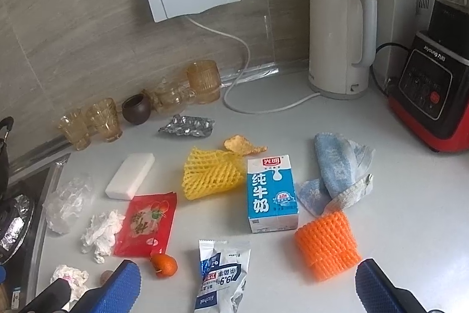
The milk carton located at (272,203) stays where it is. Does the small orange located at (164,264) need to be moved left or right to reach it?
=> Right
Answer up or down. In the frame, which way is the milk carton located at (272,203) from the wipe packet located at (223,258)?
=> Up
In image coordinates, must the small orange located at (164,264) move up or down to reach the milk carton located at (272,203)?
=> Up
